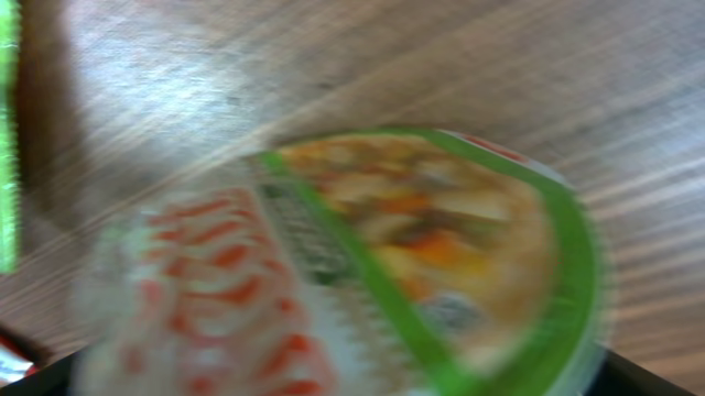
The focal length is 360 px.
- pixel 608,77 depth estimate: 95mm.
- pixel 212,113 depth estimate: 116mm.
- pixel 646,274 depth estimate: 120mm.
